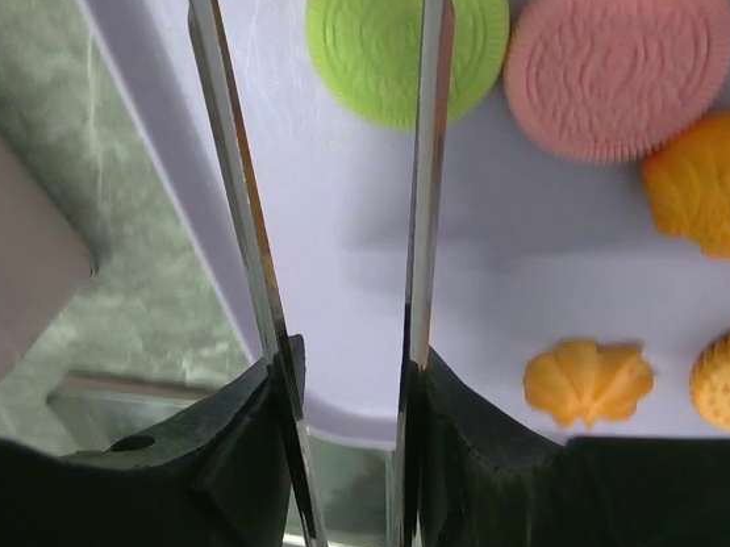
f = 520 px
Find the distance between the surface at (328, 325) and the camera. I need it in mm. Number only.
195
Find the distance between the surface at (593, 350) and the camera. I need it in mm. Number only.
171
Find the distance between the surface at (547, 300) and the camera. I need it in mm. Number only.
164
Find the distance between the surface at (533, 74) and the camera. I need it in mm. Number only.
115
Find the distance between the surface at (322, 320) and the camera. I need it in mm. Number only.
194
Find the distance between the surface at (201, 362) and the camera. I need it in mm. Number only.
235
